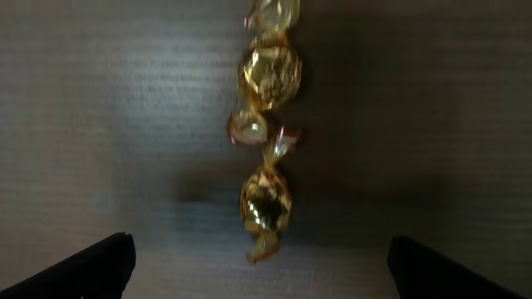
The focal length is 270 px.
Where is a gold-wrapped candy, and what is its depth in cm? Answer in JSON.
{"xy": [264, 194], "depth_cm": 10.4}
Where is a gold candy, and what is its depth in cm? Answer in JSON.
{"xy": [270, 63], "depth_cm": 9.2}
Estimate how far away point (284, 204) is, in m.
0.10
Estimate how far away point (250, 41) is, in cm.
10.1
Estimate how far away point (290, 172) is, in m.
0.11
